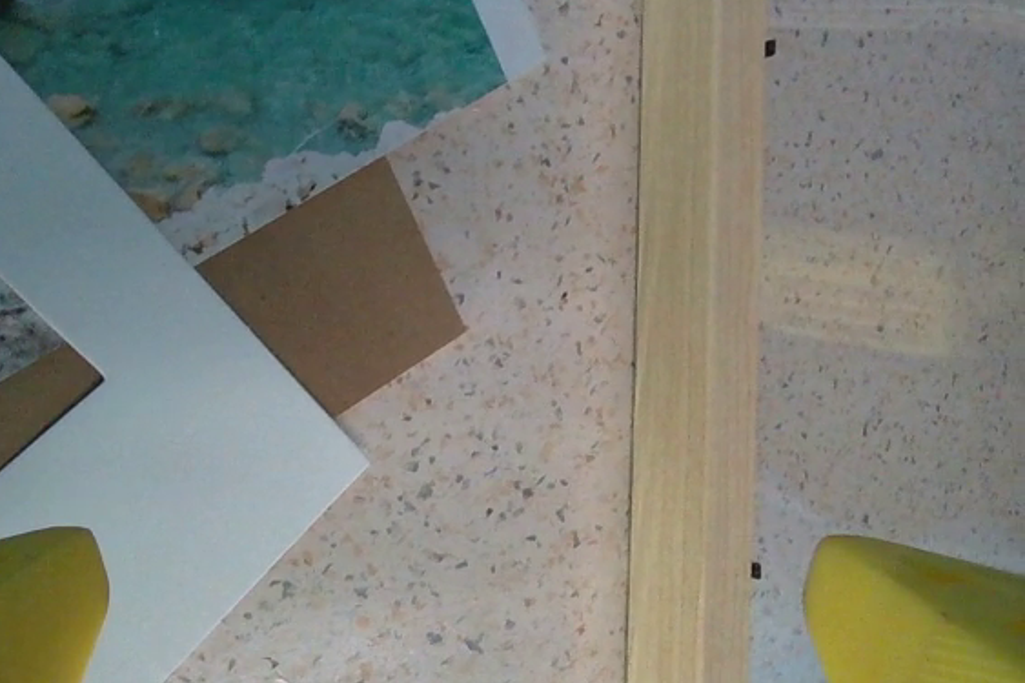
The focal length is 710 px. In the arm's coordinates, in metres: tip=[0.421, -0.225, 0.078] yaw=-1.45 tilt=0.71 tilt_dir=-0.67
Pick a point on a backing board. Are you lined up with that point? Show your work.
Backing board: pixel (343, 285)
Going straight down, the gripper lands at: (298, 476)
Error right in the image: about 0.011 m
Error up in the image: about 0.039 m
Image right, in the arm's axes = (cos(yaw), sin(yaw)) = (cos(-1.45), sin(-1.45)) = (0.121, -0.993)
Image up, in the arm's axes = (-sin(yaw), cos(yaw)) = (0.993, 0.121)
Move = error right * image right + error up * image up = 0.011 * (0.121, -0.993) + 0.039 * (0.993, 0.121) = (0.040, -0.006) m
New position = tip + move = (0.421, -0.225) + (0.040, -0.006) = (0.461, -0.231) m
Distance to move = sqrt(0.040^2 + (-0.006)^2) = 0.040 m
Lined up (within 0.02 m)? 0.040 >= 0.02, so no
